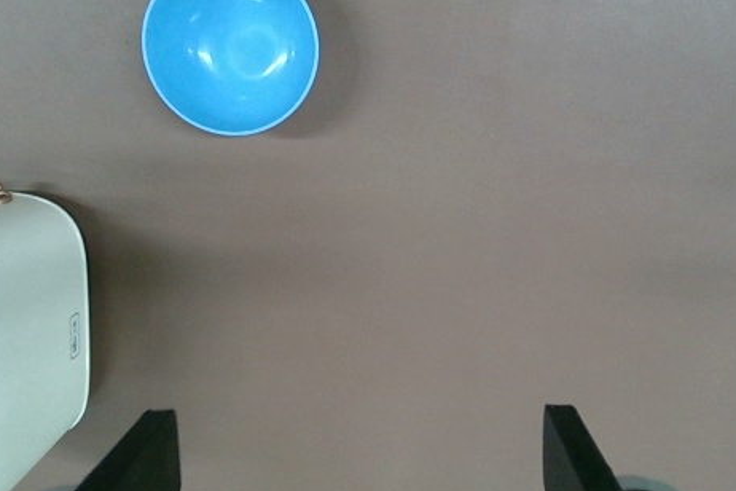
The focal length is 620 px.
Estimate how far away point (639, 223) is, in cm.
55.3
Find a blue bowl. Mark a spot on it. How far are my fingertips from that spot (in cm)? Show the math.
Where the fingertips would meet: at (364, 419), depth ≈ 16.4 cm
Blue bowl: at (230, 27), depth ≈ 51.2 cm
Forward = object depth - fingertip depth = 51.2 - 16.4 = 34.8 cm
Right of the fingertips ≈ -13.4 cm
Down from the fingertips ≈ -19.3 cm
Total distance = √(forward² + right² + down²) = √(34.8² + (-13.4)² + (-19.3)²) = 42.0 cm
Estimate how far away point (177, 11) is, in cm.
48.3
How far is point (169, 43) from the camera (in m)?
0.487
